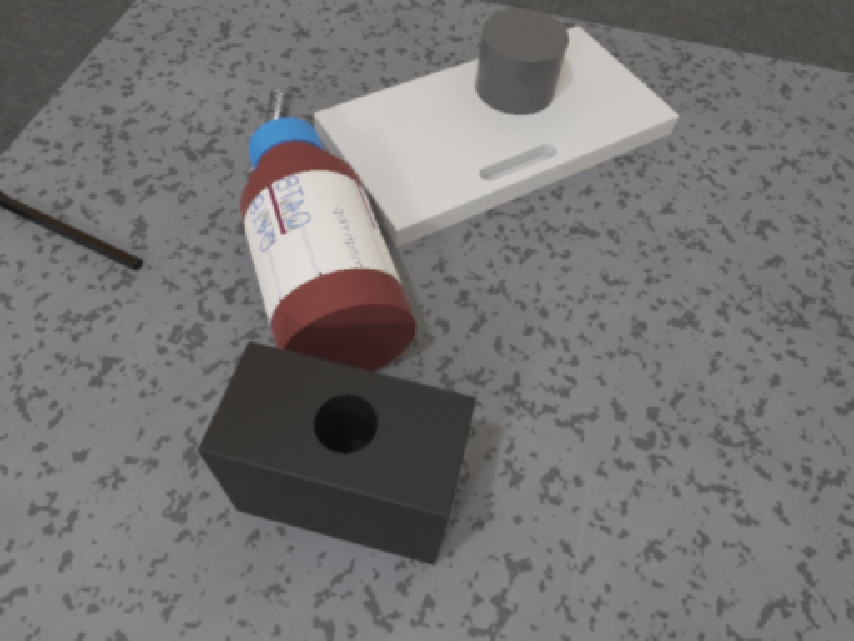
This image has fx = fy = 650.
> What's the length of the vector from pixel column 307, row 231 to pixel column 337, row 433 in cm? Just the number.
7
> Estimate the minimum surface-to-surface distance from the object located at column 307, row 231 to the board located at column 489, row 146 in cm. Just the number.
1
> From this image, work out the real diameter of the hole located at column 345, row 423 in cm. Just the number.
2
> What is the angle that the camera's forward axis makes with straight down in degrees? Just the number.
33
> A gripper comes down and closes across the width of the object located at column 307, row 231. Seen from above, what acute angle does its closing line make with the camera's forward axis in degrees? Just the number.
71
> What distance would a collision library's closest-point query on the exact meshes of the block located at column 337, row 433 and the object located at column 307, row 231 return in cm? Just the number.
1
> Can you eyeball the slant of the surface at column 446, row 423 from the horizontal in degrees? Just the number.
0
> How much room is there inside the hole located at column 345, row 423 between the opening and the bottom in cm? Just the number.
3
